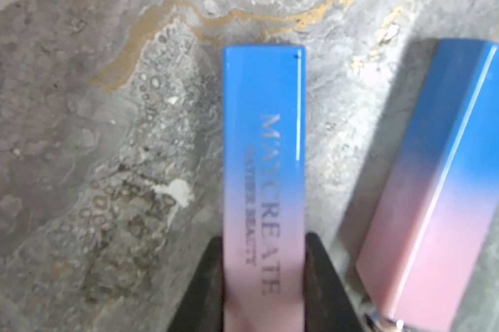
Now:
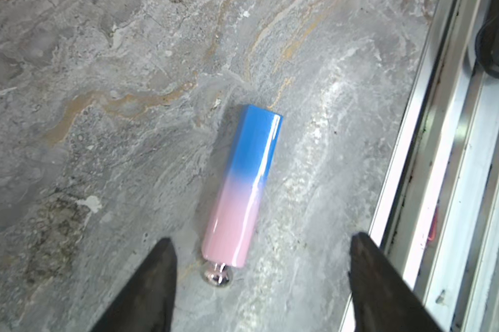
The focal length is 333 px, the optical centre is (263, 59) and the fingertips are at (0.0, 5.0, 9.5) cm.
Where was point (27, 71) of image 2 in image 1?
out of view
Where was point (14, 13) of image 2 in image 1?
out of view
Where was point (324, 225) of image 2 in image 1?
out of view
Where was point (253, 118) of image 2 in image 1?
[495, 67]
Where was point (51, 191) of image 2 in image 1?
[112, 169]
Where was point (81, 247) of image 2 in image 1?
[164, 258]
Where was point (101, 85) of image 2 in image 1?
out of view
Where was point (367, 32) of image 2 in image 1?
out of view
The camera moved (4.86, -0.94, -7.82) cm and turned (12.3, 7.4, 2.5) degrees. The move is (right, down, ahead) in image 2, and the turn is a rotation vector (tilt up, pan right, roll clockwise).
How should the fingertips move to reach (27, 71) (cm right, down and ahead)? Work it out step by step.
Match in image 1: out of view, so can't triangulate
Depth by eye ≈ 15.9 cm
Right of the camera = (x - centre x) × depth / focal length = (27 - 263) × 15.9 / 333 = -11.3 cm
Down from the camera = (y - centre y) × depth / focal length = (71 - 59) × 15.9 / 333 = 0.6 cm
Offset = (right, down, depth) - fingertips = (-11.3, 0.6, 15.9) - (0.0, 5.0, 9.5) = (-11.3, -4.4, 6.4) cm
Between the fingers? no
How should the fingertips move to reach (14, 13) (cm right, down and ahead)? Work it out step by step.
Match in image 1: out of view, so can't triangulate
Depth by eye ≈ 16.1 cm
Right of the camera = (x - centre x) × depth / focal length = (14 - 263) × 16.1 / 333 = -12.0 cm
Down from the camera = (y - centre y) × depth / focal length = (13 - 59) × 16.1 / 333 = -2.2 cm
Offset = (right, down, depth) - fingertips = (-12.0, -2.2, 16.1) - (0.0, 5.0, 9.5) = (-12.0, -7.2, 6.6) cm
Between the fingers? no
